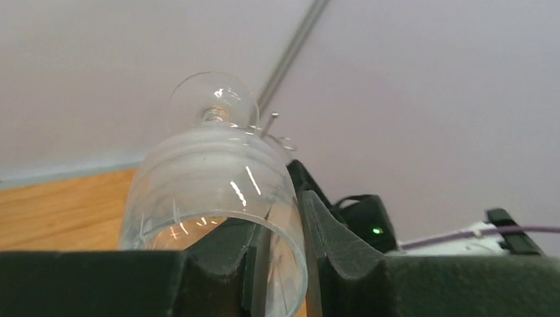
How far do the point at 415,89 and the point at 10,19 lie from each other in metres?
0.776

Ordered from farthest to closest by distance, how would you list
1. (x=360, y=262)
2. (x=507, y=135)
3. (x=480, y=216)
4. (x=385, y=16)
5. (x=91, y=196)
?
(x=385, y=16), (x=480, y=216), (x=507, y=135), (x=91, y=196), (x=360, y=262)

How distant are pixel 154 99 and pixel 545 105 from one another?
81.3 cm

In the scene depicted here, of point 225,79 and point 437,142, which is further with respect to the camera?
point 225,79

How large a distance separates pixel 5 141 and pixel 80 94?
0.446ft

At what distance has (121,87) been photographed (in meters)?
0.669

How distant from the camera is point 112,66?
2.045 feet

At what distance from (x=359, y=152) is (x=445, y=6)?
15.62 inches

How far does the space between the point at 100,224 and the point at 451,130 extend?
2.499 feet

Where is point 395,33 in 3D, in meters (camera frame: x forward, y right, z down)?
(0.836, 0.281, -0.304)

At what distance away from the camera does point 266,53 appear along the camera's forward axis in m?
0.933

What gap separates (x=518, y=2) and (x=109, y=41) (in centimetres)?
79.6

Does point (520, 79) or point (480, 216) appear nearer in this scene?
point (520, 79)

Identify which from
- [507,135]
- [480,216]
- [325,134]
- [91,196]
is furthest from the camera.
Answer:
[325,134]

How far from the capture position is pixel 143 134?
0.796 m

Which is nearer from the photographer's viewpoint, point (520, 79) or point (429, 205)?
point (520, 79)

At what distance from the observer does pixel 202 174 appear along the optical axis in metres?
0.121

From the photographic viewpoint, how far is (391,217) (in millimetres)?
902

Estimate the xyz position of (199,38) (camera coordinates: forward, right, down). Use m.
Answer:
(0.728, -0.169, -0.251)

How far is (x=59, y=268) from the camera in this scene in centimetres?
3.4

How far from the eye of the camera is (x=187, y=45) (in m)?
0.717

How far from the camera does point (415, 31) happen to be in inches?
31.93

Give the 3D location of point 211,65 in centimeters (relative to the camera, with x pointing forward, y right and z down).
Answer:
(81.0, -15.9, -21.7)
